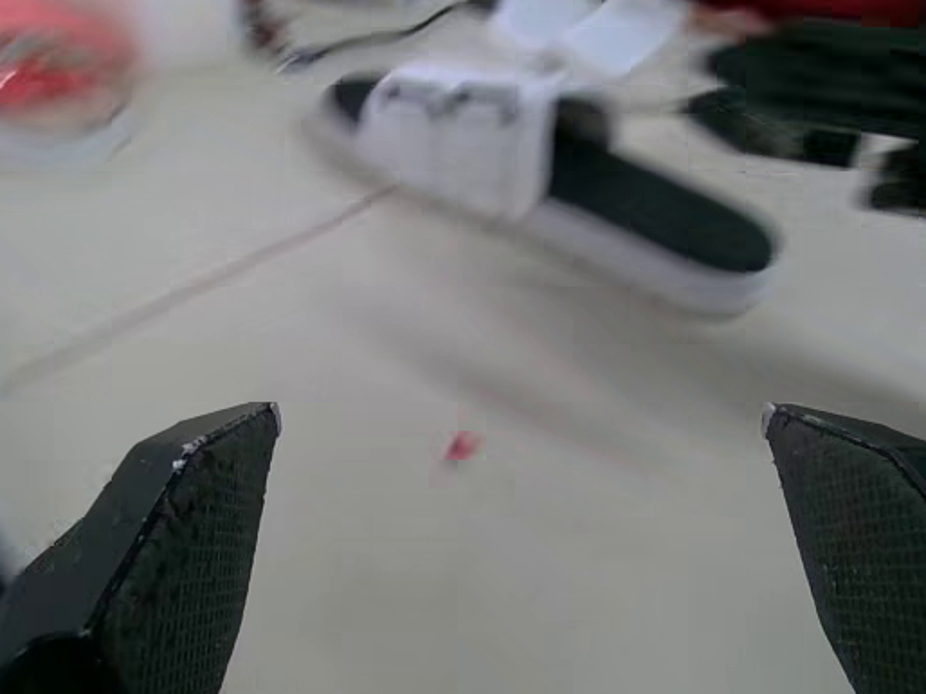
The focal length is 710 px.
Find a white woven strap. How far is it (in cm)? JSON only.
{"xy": [460, 134], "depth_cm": 35.9}
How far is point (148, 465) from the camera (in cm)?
7.3
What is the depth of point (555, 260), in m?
0.362
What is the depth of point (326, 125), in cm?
42.6
